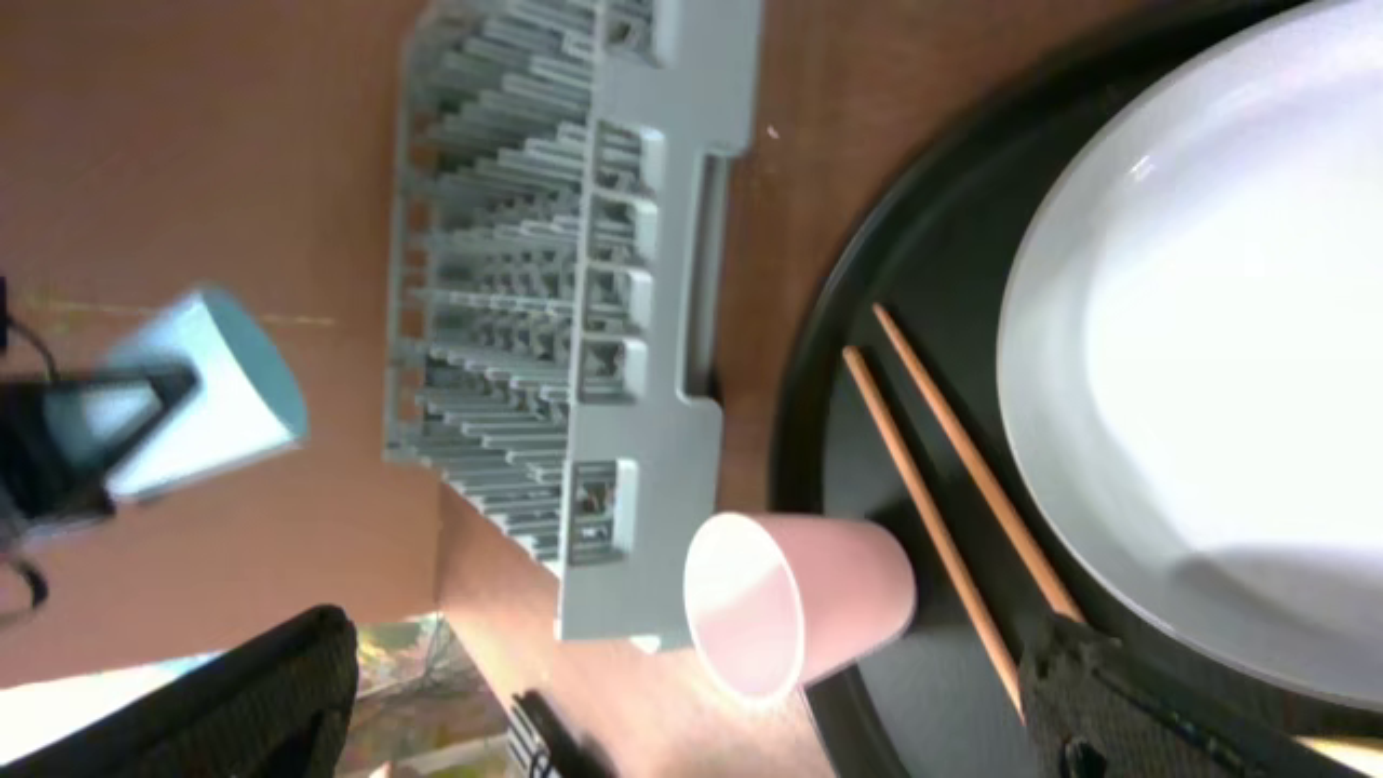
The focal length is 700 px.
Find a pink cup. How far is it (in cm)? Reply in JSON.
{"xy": [800, 591], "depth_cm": 26.8}
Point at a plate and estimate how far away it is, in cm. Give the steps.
Location: (1193, 320)
Edge pixels: (1190, 63), (1190, 645)
Size in pixels = 645 − 63 = 582 px
Actual size ≈ 18.0 cm
Distance = focal length × actual size / size in pixels = 700 × 18.0 / 582 = 21.6 cm
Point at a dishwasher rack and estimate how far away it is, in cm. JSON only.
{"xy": [601, 206], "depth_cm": 39.3}
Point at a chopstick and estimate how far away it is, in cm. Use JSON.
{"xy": [1001, 506], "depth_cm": 28.3}
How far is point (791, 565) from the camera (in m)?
0.27
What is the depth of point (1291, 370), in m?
0.21
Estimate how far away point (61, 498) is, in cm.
28.3
